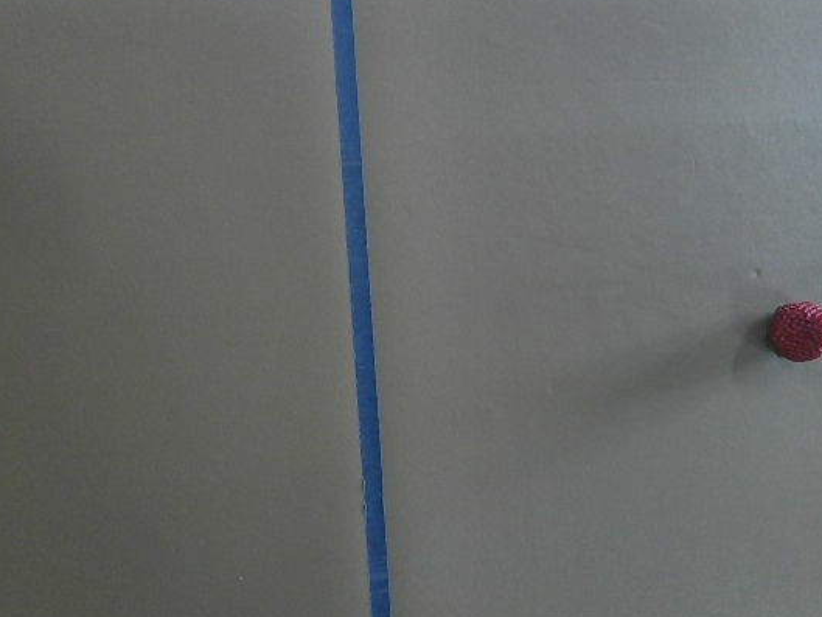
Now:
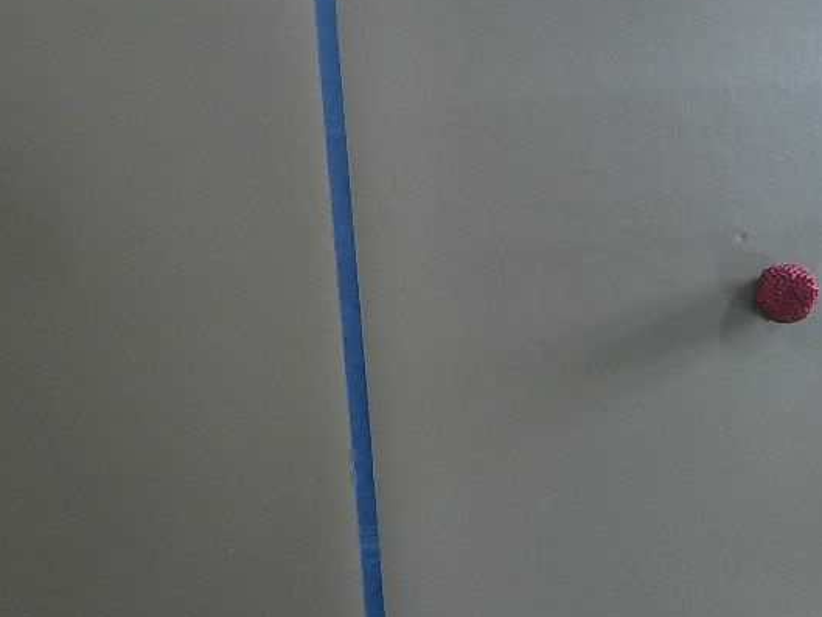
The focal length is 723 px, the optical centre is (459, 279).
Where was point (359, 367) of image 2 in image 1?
[371, 398]
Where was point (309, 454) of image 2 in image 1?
[320, 484]
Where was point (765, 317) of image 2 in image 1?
[778, 355]
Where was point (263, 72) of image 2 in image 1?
[280, 103]
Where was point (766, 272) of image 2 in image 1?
[781, 310]
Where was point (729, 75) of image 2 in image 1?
[748, 110]
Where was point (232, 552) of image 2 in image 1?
[241, 580]
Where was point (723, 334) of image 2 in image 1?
[735, 370]
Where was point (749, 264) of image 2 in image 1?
[763, 300]
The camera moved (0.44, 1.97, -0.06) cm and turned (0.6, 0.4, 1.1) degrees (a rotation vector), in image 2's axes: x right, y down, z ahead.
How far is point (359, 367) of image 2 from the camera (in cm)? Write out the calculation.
In image 1: (371, 398)
Lens distortion: small
Corrected for the turn = (371, 398) rotated by (-0.6, -0.4, -1.1) degrees = (368, 408)
Parallax in y = 408 - 367 = 41 px
Pixels from centre = 408 - 279 = 129 px
Depth = (focal length * move down - pixels from centre * move ahead) / parallax = (723 * 1.97 - 129 * (-0.06)) / 41 = (1424.31 - (-7.74)) / 41 = 1432.05 / 41 = 34.9 cm
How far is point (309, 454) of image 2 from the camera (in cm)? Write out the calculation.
In image 1: (320, 484)
Lens distortion: small
Corrected for the turn = (320, 484) rotated by (-0.6, -0.4, -1.1) degrees = (318, 495)
Parallax in y = 495 - 454 = 41 px
Pixels from centre = 495 - 279 = 216 px
Depth = (focal length * move down - pixels from centre * move ahead) / parallax = (723 * 1.97 - 216 * (-0.06)) / 41 = (1424.31 - (-12.96)) / 41 = 1437.27 / 41 = 35.1 cm
